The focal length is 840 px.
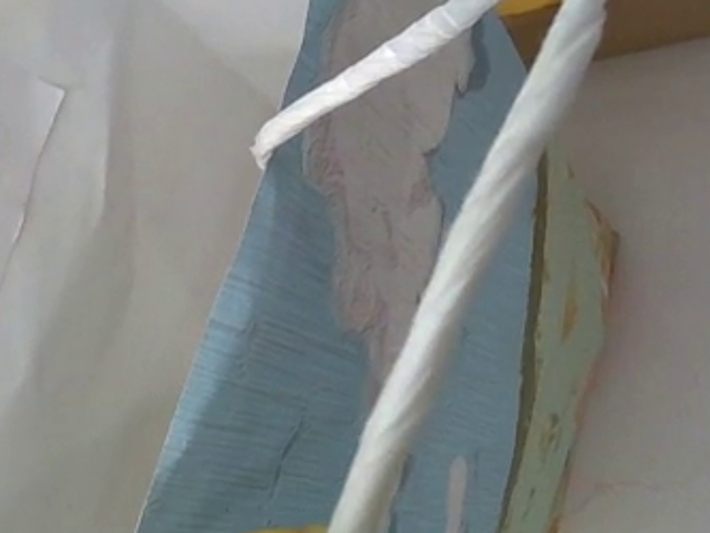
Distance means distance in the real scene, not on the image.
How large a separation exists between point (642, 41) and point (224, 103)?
0.655ft

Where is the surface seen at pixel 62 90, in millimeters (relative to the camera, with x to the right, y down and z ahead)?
(-86, -52, 240)

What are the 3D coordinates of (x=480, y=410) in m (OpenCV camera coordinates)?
(0.029, 0.034, 0.201)

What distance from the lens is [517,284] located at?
217 mm

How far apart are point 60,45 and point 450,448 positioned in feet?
0.511

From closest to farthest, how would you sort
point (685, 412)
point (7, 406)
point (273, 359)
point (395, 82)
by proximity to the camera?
point (273, 359), point (395, 82), point (7, 406), point (685, 412)

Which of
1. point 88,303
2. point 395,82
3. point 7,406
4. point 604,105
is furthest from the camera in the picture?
point 604,105

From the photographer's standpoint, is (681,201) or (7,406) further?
(681,201)

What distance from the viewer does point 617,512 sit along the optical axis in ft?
1.109

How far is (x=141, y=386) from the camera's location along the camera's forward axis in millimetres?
266

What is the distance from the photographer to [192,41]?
25.9 centimetres

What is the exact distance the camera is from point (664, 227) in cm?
36.2

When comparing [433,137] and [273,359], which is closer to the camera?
[273,359]

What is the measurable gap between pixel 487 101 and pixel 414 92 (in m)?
0.034

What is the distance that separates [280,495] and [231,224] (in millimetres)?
180

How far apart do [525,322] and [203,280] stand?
11.7 cm

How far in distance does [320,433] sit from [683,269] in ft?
0.843

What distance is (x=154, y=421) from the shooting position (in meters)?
0.268

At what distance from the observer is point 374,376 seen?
0.151 m

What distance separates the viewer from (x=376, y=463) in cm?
6.4

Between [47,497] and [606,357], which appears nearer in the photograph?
[47,497]

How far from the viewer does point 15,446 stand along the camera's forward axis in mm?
225

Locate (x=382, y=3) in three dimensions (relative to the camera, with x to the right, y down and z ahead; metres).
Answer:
(0.005, -0.045, 0.145)
